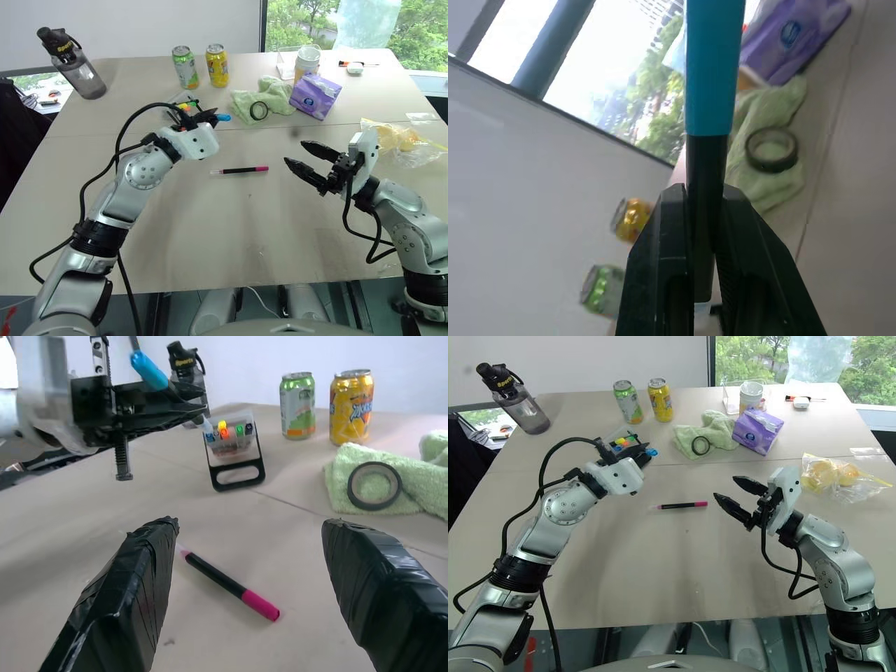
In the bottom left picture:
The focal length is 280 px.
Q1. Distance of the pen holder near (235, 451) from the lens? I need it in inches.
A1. ~15.9 inches

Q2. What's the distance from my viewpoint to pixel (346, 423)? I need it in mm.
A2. ~429 millimetres

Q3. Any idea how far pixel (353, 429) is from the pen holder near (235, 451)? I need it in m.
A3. ~0.193 metres

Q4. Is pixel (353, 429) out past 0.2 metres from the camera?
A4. Yes

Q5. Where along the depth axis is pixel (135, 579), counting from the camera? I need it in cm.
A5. ~6.4 centimetres

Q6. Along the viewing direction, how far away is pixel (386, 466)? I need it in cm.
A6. ~28.9 centimetres

